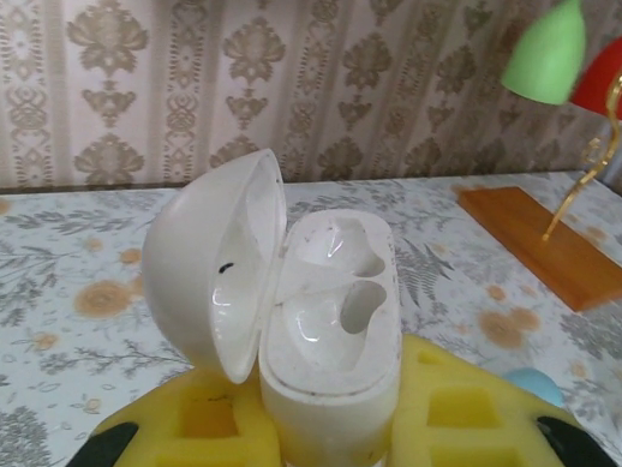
What does the charging case measure across?
Answer:
4.3 centimeters
Range to the charging case?
Answer:
7.3 centimeters
